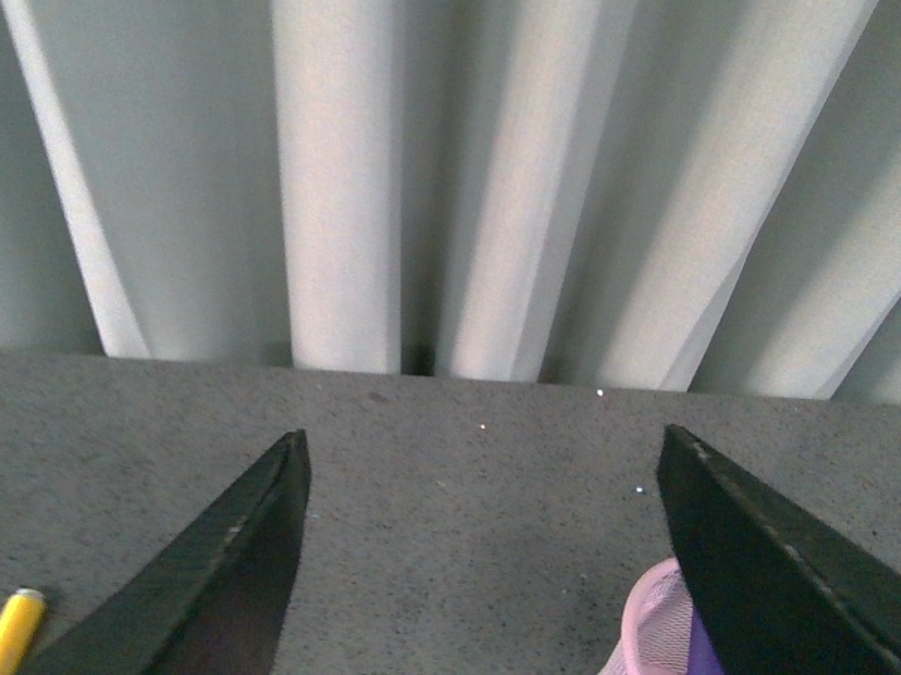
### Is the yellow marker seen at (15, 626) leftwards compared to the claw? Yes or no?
yes

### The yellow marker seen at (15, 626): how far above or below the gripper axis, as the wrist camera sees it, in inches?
The yellow marker seen at (15, 626) is 7.6 inches down.

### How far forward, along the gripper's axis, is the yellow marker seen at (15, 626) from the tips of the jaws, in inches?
3.7 inches along the approach axis.

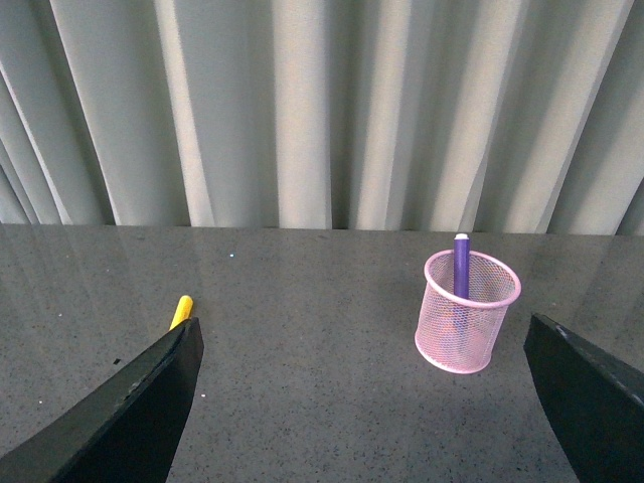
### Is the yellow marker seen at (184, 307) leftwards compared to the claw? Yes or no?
yes

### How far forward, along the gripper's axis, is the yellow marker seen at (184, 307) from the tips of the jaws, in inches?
11.5 inches along the approach axis.

